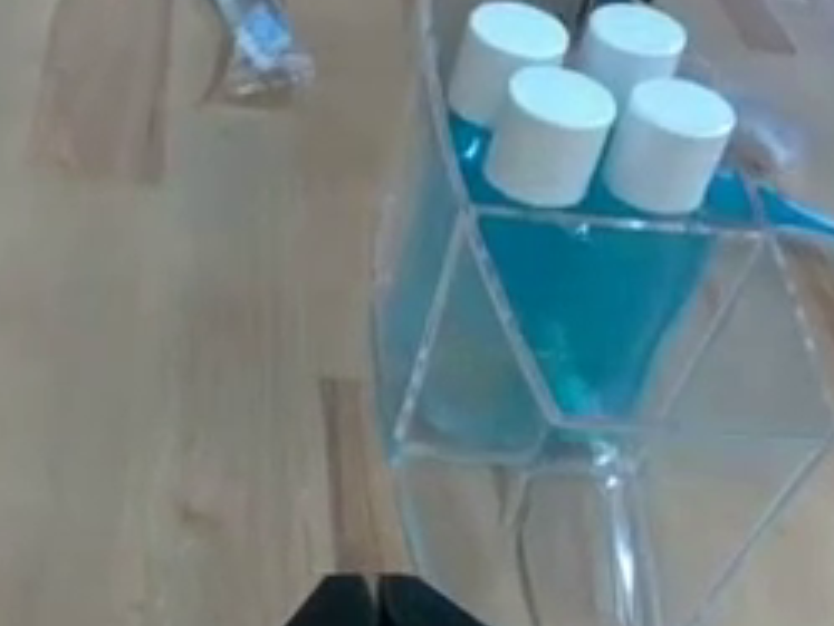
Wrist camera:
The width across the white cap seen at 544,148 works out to 22 mm.
